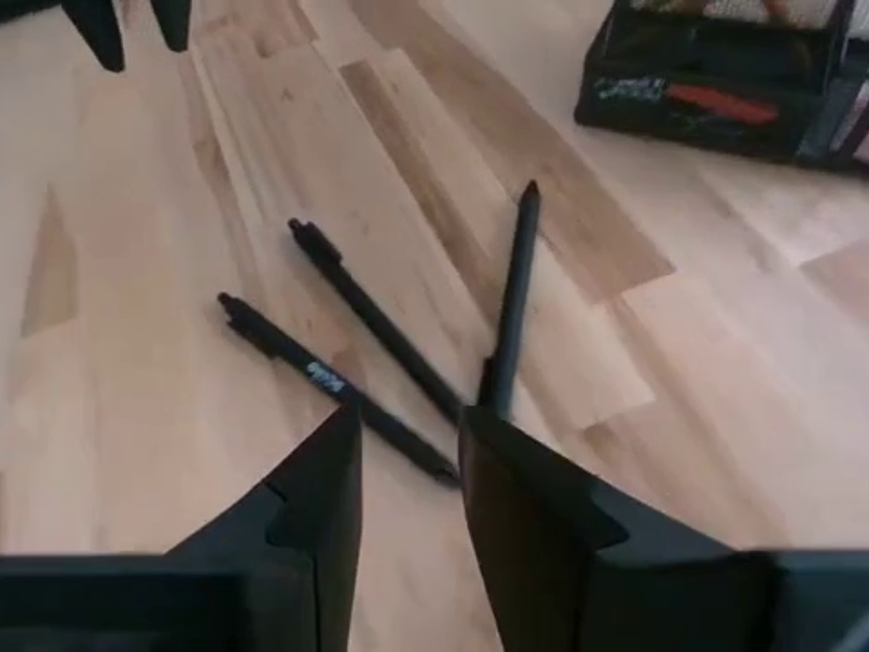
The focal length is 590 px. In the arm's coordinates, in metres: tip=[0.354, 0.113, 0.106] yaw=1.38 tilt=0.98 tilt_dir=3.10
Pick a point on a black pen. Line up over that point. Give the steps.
Black pen: pixel (248, 323)
Going straight down, the gripper lands at: (466, 566)
Error right in the image ≈ -0.087 m
Error up in the image ≈ 0.105 m
Image right, in the arm's axes = (cos(yaw), sin(yaw)) = (cos(1.38), sin(1.38)) = (0.190, 0.982)
Image up, in the arm's axes = (-sin(yaw), cos(yaw)) = (-0.982, 0.190)
Move = error right × image right + error up × image up = -0.087 × (0.190, 0.982) + 0.105 × (-0.982, 0.190) = (-0.120, -0.065) m
Target = tip + move = (0.354, 0.113) + (-0.120, -0.065) = (0.234, 0.048) m
Length of the move = √((-0.120)² + (-0.065)²) = 0.136 m
Lined up to begin with (within 0.02 m)? 0.136 ≥ 0.02, so no
